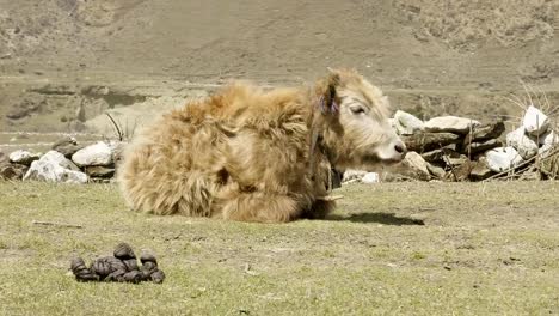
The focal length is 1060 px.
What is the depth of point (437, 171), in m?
17.297
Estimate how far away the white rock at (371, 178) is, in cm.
1723.4
